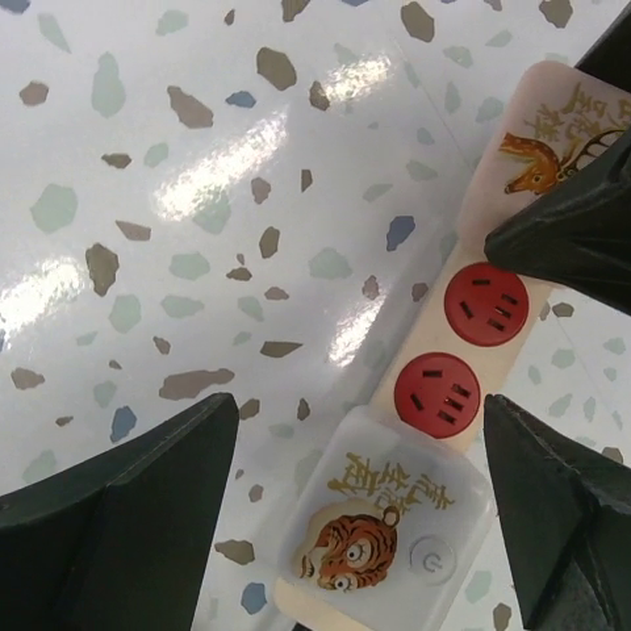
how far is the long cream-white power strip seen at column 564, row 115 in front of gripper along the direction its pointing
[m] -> About 0.081 m
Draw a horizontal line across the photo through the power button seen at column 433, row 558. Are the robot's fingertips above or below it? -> Above
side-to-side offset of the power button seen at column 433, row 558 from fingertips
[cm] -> Right 2.2 cm
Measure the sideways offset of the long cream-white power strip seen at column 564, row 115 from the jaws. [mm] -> Right 67 mm
